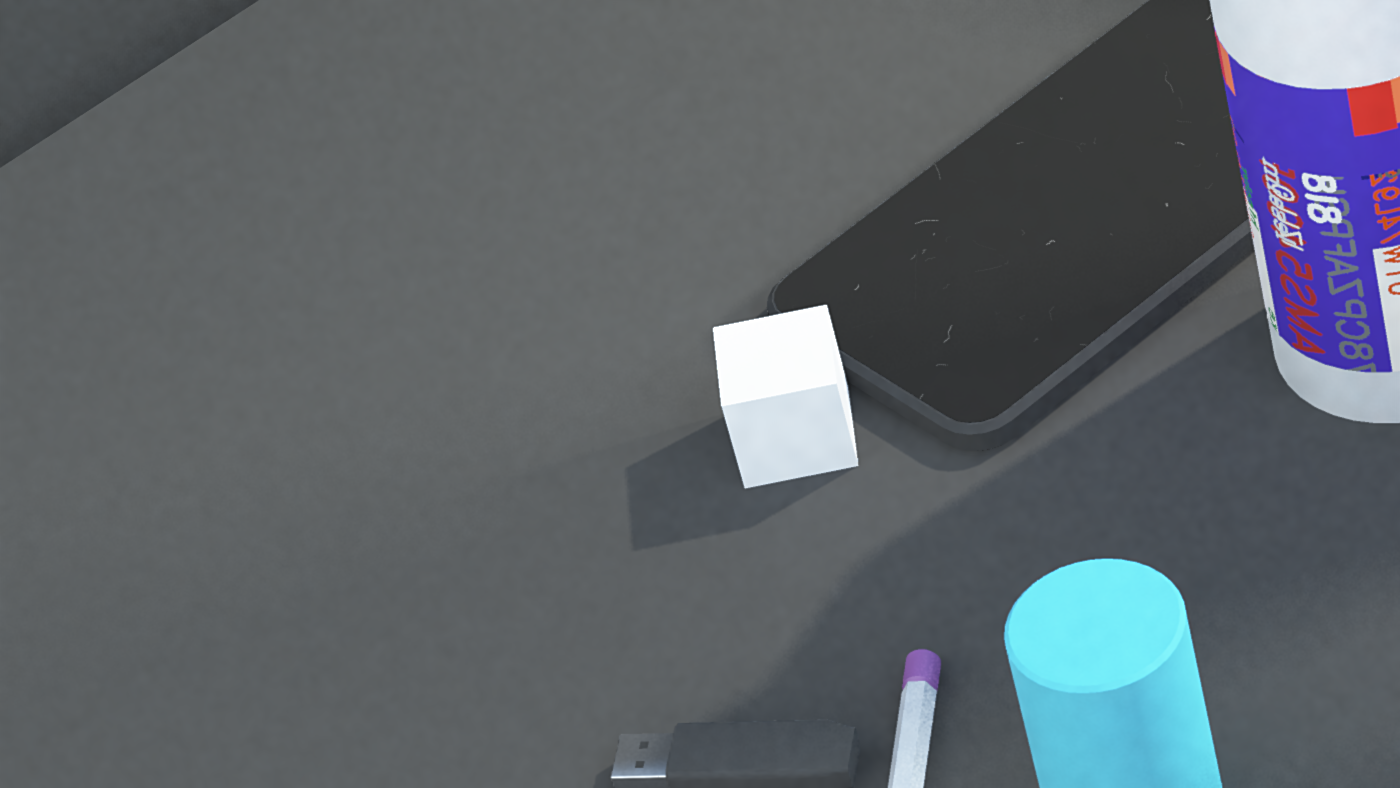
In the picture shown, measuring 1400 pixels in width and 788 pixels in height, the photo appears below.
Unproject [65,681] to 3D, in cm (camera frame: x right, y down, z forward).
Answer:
(-13.7, 6.2, 115.2)

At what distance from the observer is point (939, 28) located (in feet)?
4.100

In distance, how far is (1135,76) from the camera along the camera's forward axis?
121.0 centimetres

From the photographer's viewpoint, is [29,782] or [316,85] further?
[316,85]

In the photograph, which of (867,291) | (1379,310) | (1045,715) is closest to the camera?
(1045,715)

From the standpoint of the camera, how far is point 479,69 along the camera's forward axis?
1.274m

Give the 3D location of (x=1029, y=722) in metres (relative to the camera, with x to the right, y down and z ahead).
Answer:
(0.063, 0.063, 1.027)

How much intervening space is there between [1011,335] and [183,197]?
0.718 feet

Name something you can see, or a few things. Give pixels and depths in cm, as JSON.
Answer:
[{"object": "block", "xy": [785, 396], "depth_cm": 113.5}]

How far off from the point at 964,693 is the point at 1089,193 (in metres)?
0.142

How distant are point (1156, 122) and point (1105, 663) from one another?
21.9 cm

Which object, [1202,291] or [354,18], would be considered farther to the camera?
[354,18]

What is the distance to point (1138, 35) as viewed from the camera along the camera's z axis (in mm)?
1220

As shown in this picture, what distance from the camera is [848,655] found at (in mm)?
1110

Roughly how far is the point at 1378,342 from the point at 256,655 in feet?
0.812

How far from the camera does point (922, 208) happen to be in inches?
46.97

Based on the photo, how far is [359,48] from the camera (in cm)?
128.9

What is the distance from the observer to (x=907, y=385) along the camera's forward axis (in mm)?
1153
